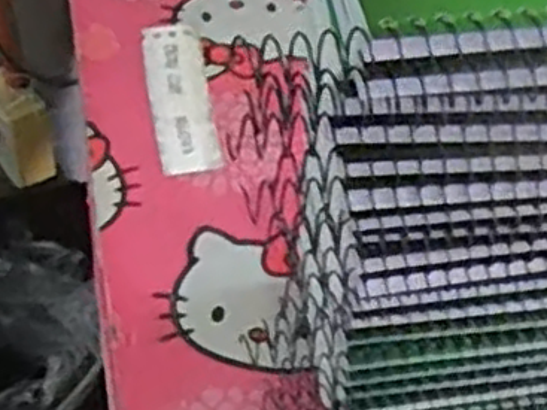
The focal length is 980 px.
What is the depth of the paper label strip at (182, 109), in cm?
52.4
